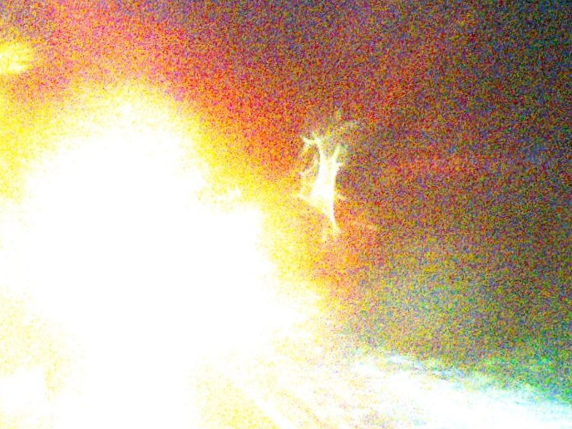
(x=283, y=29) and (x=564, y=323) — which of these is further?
(x=283, y=29)

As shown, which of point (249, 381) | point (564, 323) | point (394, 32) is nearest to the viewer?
point (249, 381)

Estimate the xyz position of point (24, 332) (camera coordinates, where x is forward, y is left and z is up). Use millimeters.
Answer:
(16973, 3344, -1445)

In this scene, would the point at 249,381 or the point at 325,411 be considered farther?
the point at 249,381

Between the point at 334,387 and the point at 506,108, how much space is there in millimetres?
9216

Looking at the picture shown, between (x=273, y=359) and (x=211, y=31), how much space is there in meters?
55.8

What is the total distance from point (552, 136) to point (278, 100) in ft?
156

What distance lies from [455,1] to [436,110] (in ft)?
75.7

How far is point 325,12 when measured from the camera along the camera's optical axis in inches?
2868

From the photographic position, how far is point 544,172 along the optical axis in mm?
26715

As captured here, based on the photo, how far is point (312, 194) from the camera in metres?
46.7

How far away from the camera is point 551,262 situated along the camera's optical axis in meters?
25.3

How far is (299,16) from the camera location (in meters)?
72.6

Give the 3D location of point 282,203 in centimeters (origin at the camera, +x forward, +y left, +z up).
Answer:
(4682, 16, 36)

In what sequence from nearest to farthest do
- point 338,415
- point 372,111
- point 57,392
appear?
point 338,415 < point 57,392 < point 372,111

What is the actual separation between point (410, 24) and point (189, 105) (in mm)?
52008

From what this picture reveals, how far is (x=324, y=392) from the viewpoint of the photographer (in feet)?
46.0

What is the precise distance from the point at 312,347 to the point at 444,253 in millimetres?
24669

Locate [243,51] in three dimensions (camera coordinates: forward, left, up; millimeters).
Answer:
(70526, 2241, 8084)

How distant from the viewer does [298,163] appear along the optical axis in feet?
153

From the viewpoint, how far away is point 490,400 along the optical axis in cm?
1239

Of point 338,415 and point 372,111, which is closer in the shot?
point 338,415

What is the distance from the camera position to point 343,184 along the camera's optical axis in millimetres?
44395
